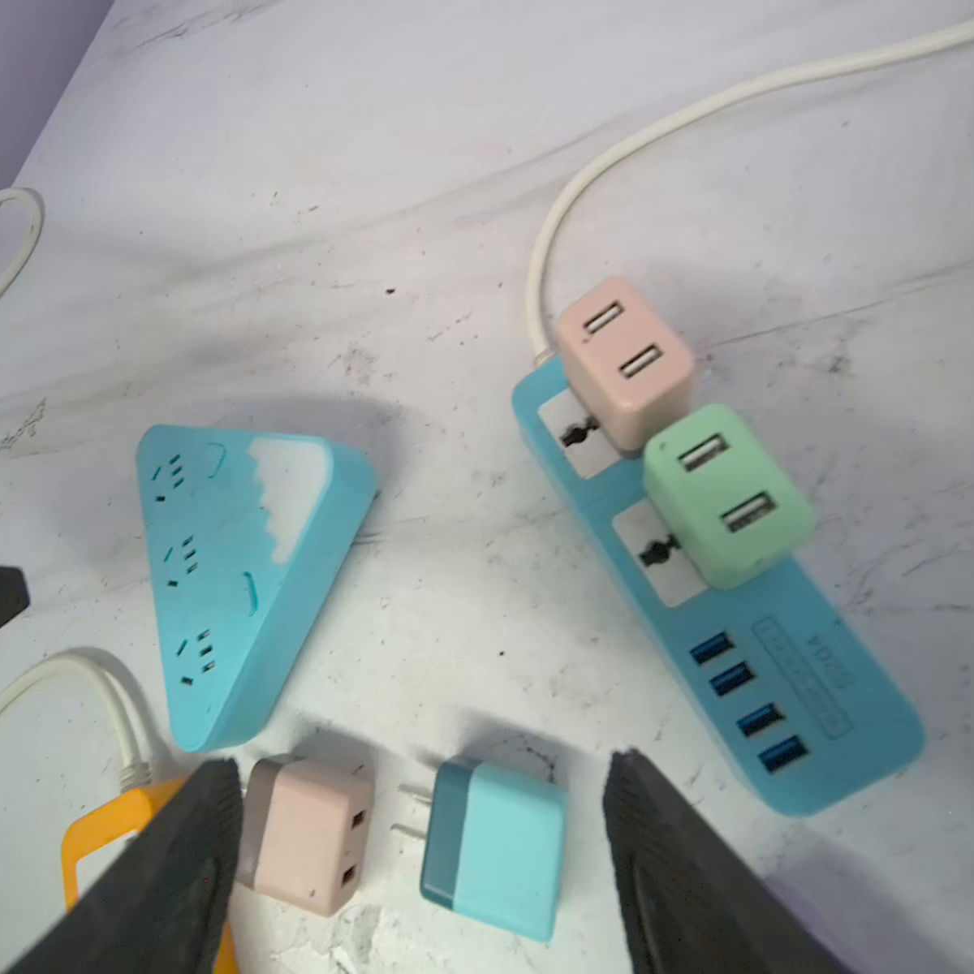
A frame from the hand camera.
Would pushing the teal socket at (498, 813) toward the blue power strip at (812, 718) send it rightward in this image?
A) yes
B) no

A)

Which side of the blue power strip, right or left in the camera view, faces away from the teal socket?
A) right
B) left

A)

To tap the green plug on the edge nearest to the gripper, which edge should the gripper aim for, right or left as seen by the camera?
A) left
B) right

A)

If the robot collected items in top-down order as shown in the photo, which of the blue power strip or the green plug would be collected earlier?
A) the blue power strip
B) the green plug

B)

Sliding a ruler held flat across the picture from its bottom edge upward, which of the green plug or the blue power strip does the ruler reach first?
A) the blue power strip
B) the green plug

A)

